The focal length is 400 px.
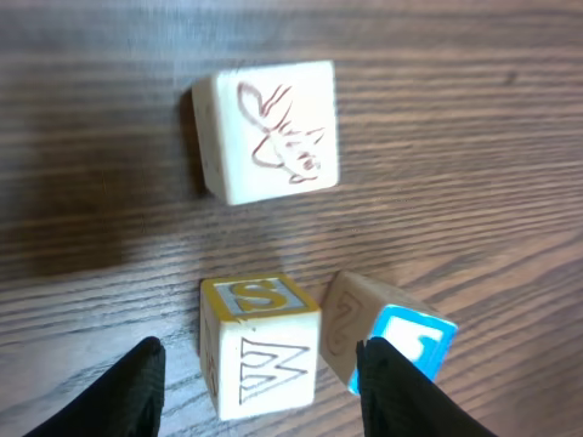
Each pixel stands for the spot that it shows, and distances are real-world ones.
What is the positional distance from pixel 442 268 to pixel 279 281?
73mm

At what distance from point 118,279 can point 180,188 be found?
0.034 meters

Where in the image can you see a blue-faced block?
[392,340]

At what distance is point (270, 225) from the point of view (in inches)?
5.15

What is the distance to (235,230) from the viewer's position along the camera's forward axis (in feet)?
0.415

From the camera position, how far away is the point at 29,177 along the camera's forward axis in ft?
0.330

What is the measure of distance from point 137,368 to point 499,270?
0.157 meters

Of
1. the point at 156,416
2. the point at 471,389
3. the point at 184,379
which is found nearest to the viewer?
the point at 156,416

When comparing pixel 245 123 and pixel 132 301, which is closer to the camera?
pixel 245 123

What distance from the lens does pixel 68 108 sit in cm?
10.0

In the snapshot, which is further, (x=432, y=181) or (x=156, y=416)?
(x=432, y=181)

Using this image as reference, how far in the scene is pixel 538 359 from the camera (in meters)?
0.202

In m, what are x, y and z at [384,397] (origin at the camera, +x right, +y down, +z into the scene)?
(0.017, 0.033, 0.074)

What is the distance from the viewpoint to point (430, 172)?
0.493 feet

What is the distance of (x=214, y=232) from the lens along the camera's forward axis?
0.124 metres

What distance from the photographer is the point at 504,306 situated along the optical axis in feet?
0.601

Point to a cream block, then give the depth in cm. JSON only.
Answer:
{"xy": [258, 346], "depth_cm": 10.2}

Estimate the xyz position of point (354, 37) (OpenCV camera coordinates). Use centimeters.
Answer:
(2.0, -5.8, 12.7)

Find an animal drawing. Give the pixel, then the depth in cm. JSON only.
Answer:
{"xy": [267, 131], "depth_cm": 9.3}

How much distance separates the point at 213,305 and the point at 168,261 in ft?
0.075
